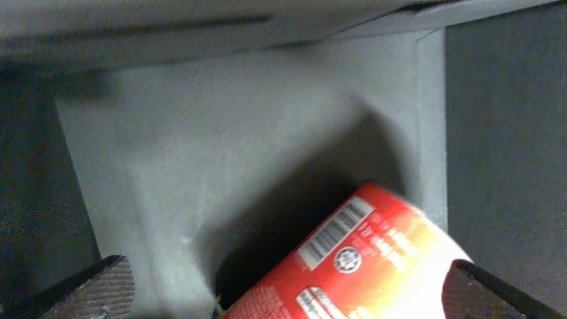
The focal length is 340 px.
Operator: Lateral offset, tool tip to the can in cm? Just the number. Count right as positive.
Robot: 2.6
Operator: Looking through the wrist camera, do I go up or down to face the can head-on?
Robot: down
